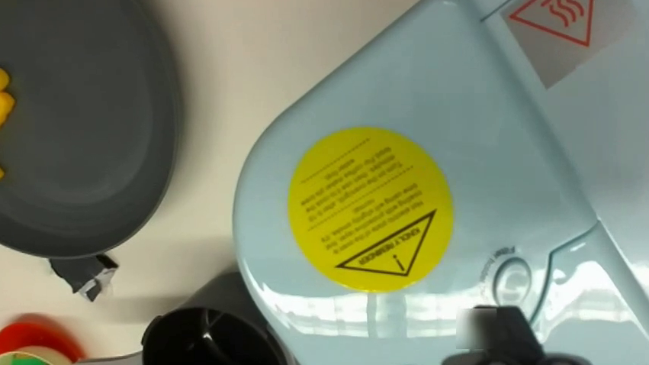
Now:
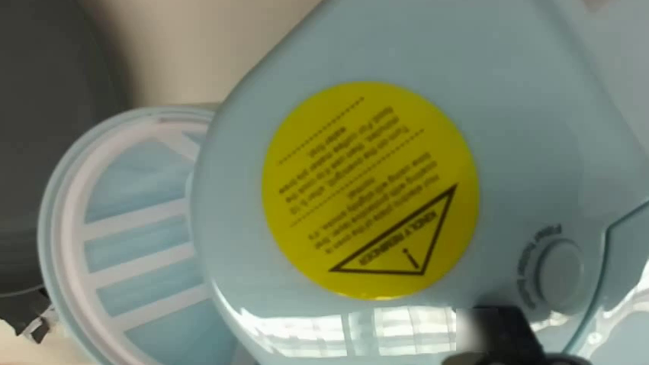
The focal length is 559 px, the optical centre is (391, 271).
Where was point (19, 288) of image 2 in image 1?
[79, 253]
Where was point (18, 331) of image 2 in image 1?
[75, 289]
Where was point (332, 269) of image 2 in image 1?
[338, 265]
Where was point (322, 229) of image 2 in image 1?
[332, 234]
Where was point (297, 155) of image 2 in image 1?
[316, 177]
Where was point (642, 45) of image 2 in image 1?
[583, 115]
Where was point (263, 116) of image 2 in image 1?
[293, 146]
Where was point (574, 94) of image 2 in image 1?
[528, 149]
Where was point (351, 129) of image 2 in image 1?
[358, 161]
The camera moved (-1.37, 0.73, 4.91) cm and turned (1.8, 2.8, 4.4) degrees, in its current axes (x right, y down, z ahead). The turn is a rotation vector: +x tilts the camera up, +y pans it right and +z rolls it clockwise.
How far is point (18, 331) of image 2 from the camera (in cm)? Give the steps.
Match in image 1: (75, 289)
Lens distortion: small
With the camera's turn undone = (75, 289) rotated by (-1.8, -2.8, -4.4) degrees = (40, 333)
Shift in x = 40 - 18 = 22 px
Pixels from centre = 40 - 391 = -351 px
Depth = (focal length * move right - pixels from centre * move ahead) / shift = (559 * (-1.37) - (-351) * 4.91) / 22 = (-765.83 - (-1723.41)) / 22 = 957.58 / 22 = 43.5 cm
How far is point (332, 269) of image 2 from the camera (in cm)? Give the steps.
Match in image 1: (338, 265)
Lens distortion: small
With the camera's turn undone = (338, 265) rotated by (-1.8, -2.8, -4.4) degrees = (311, 288)
Shift in x = 311 - 332 = -21 px
Pixels from centre = 311 - 391 = -80 px
Depth = (focal length * move right - pixels from centre * move ahead) / shift = (559 * (-1.37) - (-80) * 4.91) / (-21) = (-765.83 - (-392.8)) / (-21) = -373.03 / (-21) = 17.8 cm
